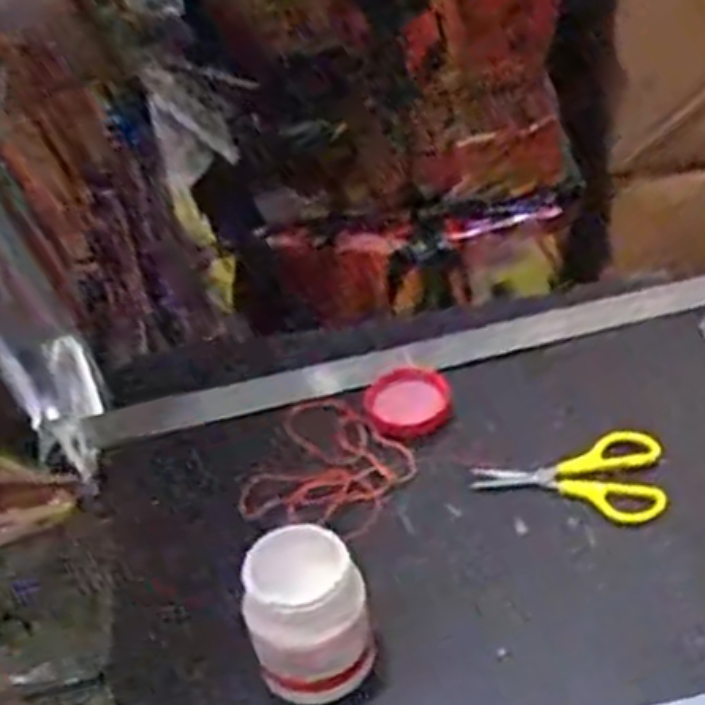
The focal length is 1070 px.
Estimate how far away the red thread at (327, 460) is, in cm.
66.5
